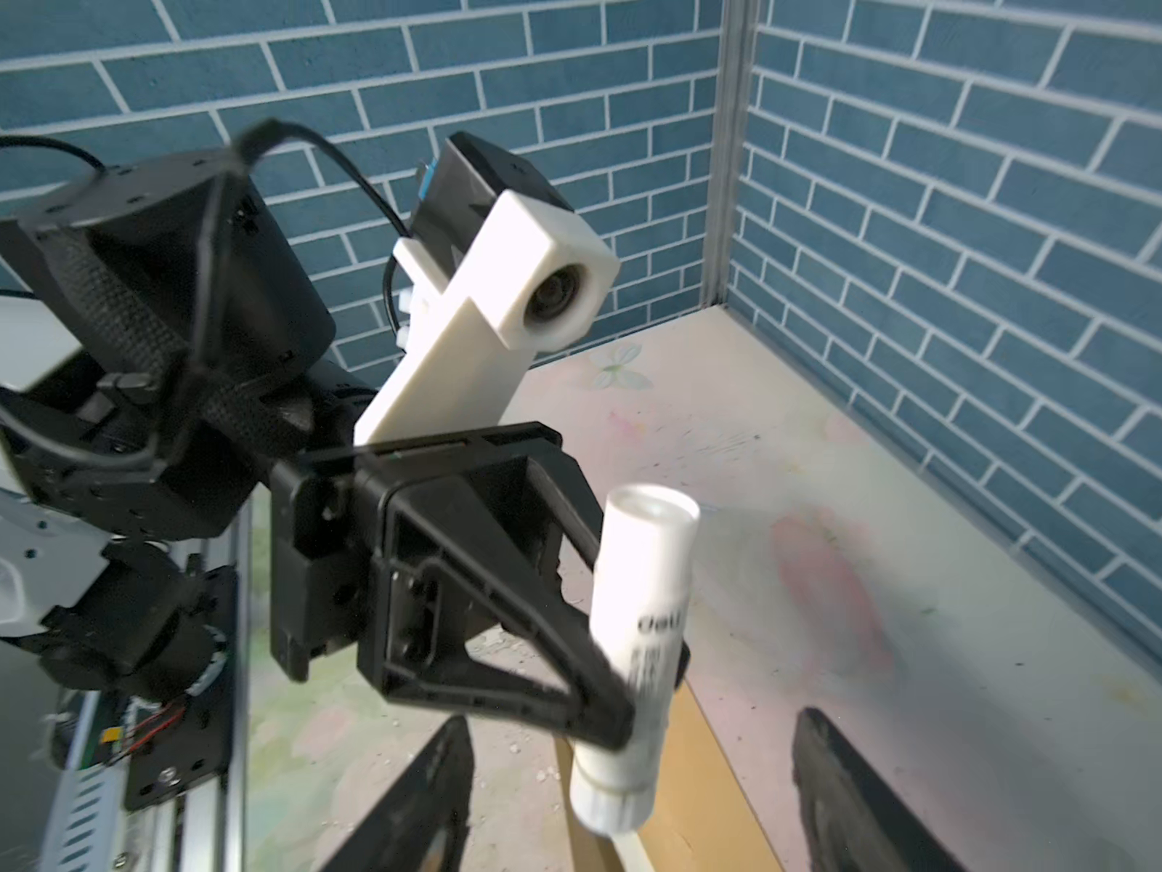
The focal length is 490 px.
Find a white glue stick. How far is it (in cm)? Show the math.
Location: (640, 597)
Edge pixels: (611, 834), (653, 485)
Span in pixels = √((653 − 611)² + (834 − 485)²) = 352 px
Physical span ≈ 9.0 cm
Depth = focal length × physical span ÷ span in pixels = 490 × 9.0 ÷ 352 = 12.5 cm
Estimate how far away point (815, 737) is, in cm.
8.5
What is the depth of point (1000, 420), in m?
0.508
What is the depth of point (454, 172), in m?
0.125
